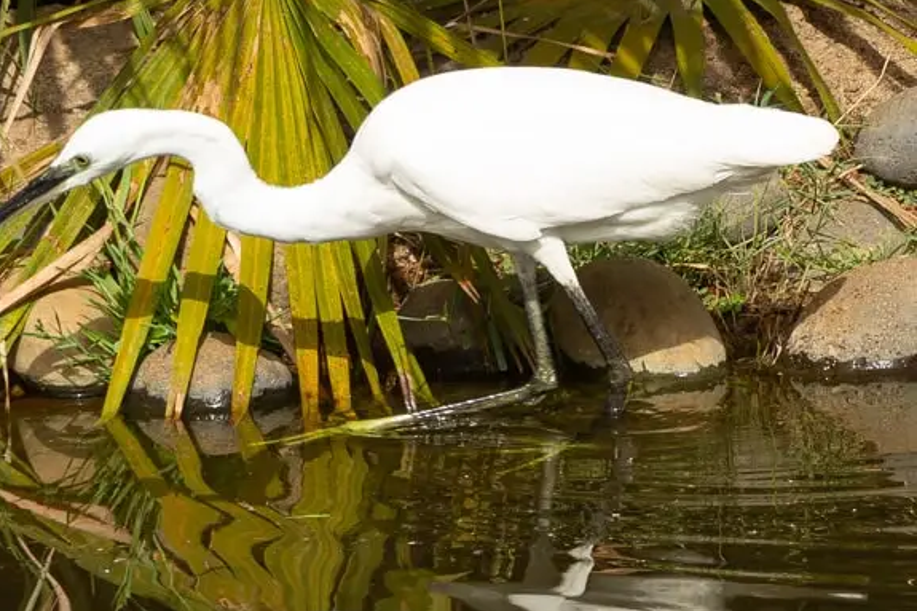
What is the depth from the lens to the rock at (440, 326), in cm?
1264.8
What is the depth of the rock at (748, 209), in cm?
1319.5
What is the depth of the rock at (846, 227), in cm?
1308.6
